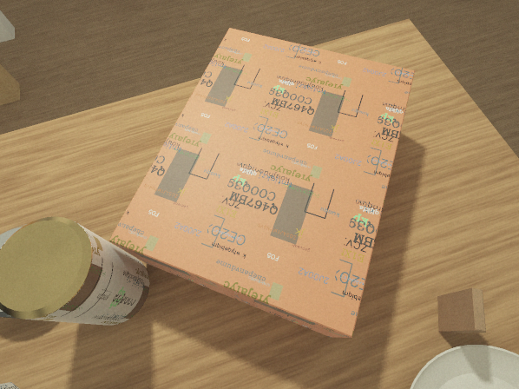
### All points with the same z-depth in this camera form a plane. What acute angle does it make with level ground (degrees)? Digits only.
23

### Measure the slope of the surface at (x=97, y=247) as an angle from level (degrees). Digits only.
90

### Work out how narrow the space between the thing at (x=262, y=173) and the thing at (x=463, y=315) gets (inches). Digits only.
3.2

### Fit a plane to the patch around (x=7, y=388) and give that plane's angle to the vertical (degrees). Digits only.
0

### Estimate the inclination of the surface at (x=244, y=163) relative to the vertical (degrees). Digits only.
90

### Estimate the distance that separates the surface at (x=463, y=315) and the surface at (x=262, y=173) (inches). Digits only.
7.6

